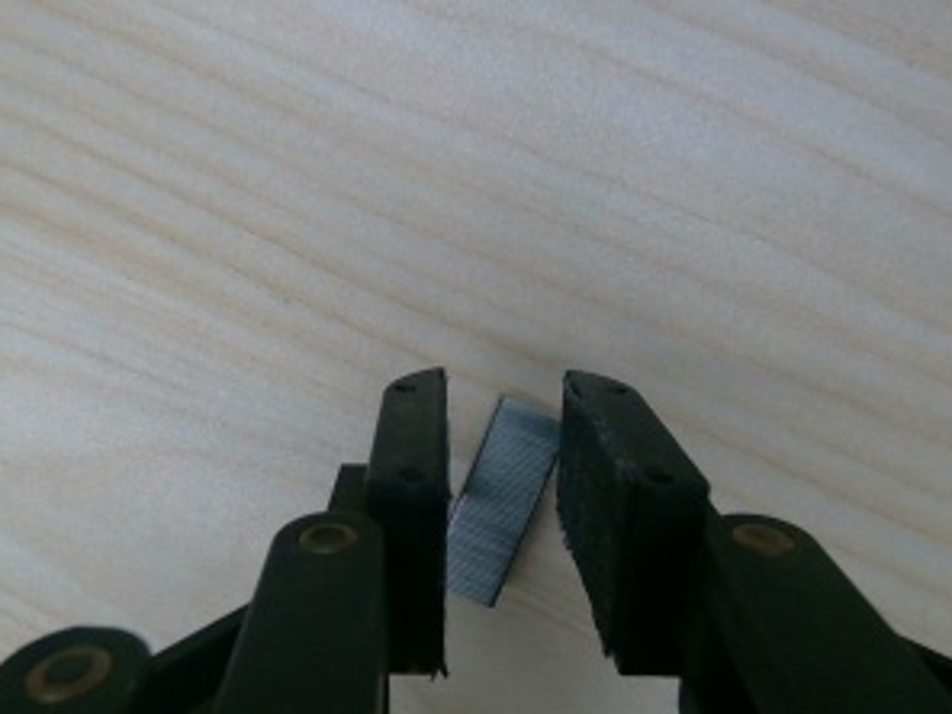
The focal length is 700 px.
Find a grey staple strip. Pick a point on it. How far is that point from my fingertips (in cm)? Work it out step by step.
Where the fingertips would meet: pixel (498, 426), depth: about 11.2 cm
Grey staple strip: pixel (512, 467), depth: about 10.3 cm
Forward = object depth - fingertip depth = 10.3 - 11.2 = -0.9 cm
Right of the fingertips: about 0.1 cm
Down from the fingertips: about 0.6 cm
Straight-line distance = sqrt(forward^2 + right^2 + down^2) = sqrt((-0.9)^2 + 0.1^2 + 0.6^2) = 1.1 cm
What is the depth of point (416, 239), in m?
0.125
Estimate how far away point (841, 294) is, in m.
0.120
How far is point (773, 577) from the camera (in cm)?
6.4
